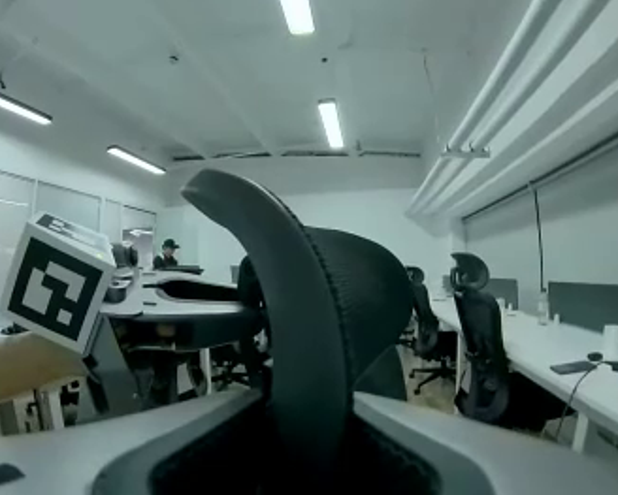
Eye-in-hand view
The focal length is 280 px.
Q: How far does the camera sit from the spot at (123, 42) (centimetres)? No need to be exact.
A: 229 cm.
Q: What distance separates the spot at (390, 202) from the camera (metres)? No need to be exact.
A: 4.73 m.
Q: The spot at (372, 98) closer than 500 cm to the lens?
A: Yes.
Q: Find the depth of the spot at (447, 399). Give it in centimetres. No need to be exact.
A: 205 cm.
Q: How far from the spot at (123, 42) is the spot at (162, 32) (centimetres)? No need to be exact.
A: 50 cm.
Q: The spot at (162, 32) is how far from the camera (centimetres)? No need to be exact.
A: 225 cm.
